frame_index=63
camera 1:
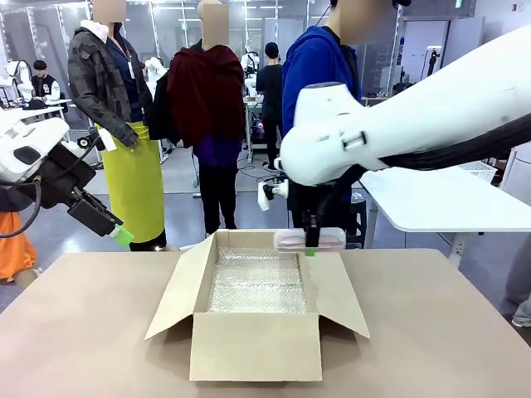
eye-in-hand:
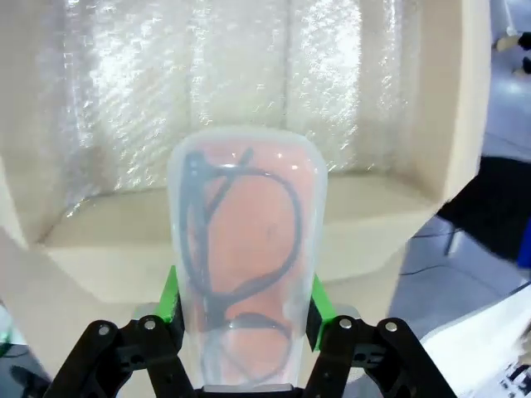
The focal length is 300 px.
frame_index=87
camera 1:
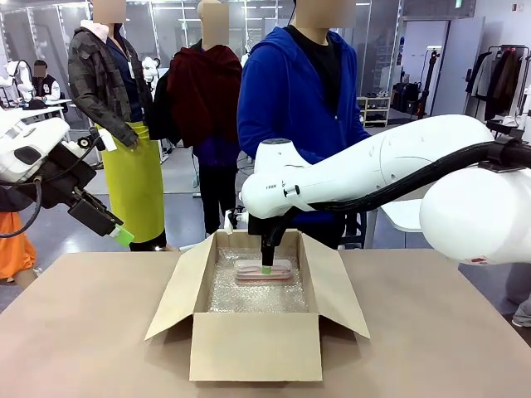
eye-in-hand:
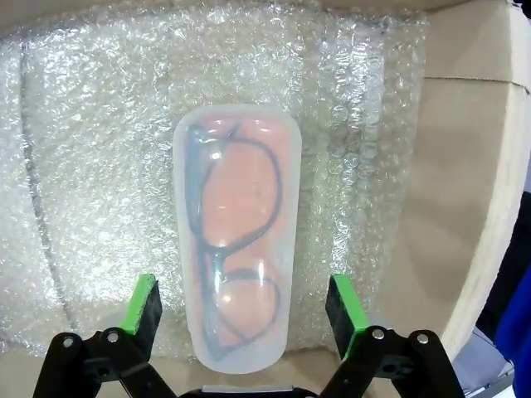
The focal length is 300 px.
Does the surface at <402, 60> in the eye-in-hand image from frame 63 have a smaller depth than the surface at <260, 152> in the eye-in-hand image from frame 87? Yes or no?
no
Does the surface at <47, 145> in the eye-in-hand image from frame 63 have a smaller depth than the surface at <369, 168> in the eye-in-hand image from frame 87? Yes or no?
no
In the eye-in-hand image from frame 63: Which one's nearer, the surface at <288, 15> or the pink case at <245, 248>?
the pink case at <245, 248>
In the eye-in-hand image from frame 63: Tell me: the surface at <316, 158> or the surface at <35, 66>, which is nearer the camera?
the surface at <316, 158>
